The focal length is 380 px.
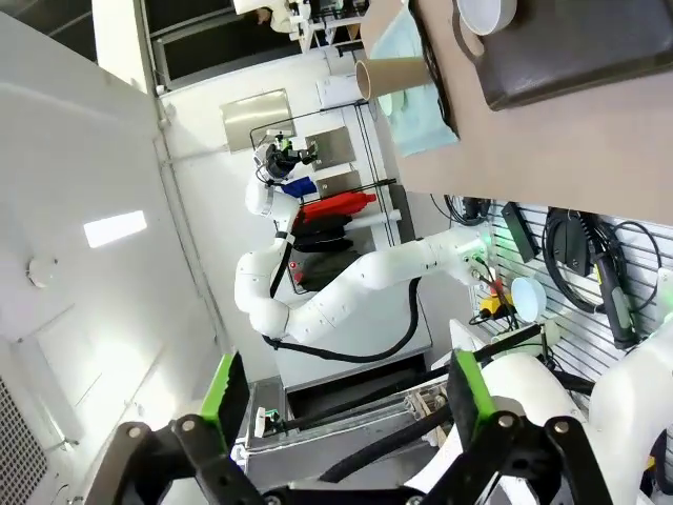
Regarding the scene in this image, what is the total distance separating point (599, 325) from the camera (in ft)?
2.10

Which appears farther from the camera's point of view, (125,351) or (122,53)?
(122,53)

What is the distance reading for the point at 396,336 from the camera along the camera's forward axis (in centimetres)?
467.1

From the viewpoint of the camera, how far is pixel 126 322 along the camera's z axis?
2442mm

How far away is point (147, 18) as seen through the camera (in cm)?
380.2

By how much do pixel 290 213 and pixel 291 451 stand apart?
3.00 meters

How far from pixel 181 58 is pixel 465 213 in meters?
4.45

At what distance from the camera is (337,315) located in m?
1.04

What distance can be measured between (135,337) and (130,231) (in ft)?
2.99

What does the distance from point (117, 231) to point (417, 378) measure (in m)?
2.74

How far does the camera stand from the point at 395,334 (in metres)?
4.67

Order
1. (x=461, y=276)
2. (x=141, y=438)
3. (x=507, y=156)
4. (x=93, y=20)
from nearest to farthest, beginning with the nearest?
(x=141, y=438) < (x=507, y=156) < (x=461, y=276) < (x=93, y=20)

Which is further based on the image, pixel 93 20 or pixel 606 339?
pixel 93 20

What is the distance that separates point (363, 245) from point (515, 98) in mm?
4096

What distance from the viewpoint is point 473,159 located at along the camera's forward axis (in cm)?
72.7

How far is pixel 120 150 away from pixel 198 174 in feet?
4.29

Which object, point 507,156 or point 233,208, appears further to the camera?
point 233,208

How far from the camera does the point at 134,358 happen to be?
2.41 m

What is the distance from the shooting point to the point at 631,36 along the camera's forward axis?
0.26m

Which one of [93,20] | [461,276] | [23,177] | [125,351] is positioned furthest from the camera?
[93,20]

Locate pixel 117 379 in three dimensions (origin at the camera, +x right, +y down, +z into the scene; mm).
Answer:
(-1446, 755, 2095)

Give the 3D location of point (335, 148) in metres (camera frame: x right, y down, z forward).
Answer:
(-0.063, -1.345, 4.411)

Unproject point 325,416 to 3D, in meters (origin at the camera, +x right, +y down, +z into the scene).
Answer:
(-0.030, 0.293, 0.688)
